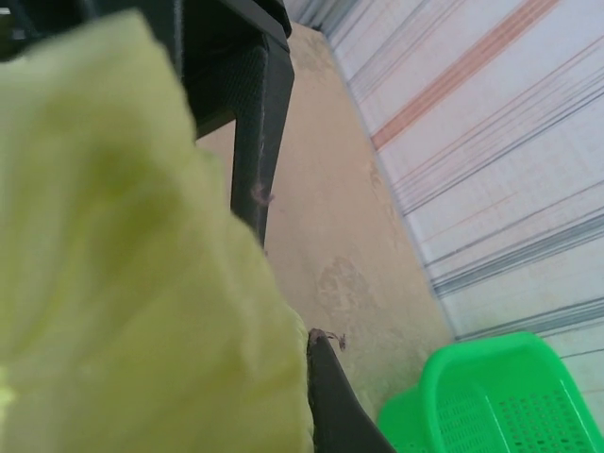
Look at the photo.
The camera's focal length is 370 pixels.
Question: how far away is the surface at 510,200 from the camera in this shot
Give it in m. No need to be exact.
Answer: 0.48 m

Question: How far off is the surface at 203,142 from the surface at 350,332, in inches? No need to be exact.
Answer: 10 in

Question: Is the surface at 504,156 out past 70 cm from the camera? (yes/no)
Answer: No

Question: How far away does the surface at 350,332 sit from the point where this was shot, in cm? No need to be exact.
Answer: 40 cm

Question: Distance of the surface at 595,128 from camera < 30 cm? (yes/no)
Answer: No

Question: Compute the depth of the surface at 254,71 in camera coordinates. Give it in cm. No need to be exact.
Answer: 11 cm

